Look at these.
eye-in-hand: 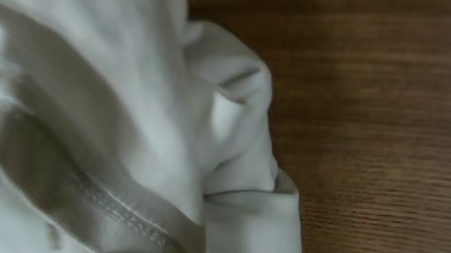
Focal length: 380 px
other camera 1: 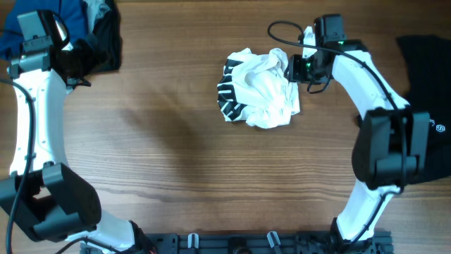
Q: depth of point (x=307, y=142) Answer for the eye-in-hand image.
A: 14.5 cm
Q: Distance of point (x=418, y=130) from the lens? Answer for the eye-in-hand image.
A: 13.7 cm
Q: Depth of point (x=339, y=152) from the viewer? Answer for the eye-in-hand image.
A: 14.3 cm
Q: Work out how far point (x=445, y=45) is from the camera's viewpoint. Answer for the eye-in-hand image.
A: 13.3 cm
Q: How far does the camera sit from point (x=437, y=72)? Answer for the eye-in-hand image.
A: 13.4 cm
